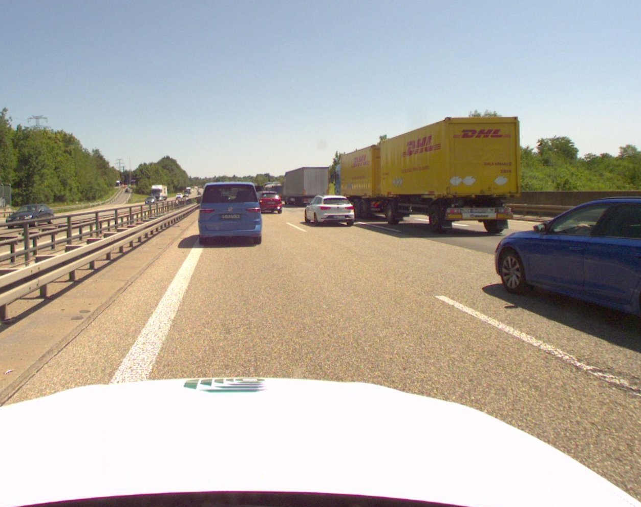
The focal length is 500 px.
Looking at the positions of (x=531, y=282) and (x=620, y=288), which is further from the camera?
(x=531, y=282)

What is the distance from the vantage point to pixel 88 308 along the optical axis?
6173 mm

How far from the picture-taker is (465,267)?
1094 centimetres

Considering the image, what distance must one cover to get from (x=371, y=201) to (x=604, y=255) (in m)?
21.0

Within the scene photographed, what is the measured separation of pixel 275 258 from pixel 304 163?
3786cm

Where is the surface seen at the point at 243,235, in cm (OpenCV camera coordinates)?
(-223, -49, 1389)

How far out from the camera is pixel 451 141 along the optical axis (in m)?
18.0

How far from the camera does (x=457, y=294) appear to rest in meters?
8.06

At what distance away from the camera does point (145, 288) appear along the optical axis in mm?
8007

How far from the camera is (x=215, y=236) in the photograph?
45.1 feet

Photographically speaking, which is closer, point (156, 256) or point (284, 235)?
point (156, 256)

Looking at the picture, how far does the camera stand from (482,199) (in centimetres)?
1986

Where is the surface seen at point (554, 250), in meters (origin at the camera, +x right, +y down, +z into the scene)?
(2.92, -0.08, 7.28)

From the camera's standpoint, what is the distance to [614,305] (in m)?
6.39

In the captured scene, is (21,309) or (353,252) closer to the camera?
(21,309)

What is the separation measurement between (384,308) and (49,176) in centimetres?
7895

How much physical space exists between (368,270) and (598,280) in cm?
433

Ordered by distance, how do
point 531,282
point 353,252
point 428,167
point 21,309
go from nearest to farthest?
point 21,309 < point 531,282 < point 353,252 < point 428,167

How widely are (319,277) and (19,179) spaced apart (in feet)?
206

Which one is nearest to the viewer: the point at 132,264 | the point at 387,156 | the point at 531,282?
the point at 531,282

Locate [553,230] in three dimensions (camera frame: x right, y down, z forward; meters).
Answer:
(2.91, -0.35, 7.24)

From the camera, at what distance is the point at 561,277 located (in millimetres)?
7176

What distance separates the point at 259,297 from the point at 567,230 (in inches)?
164
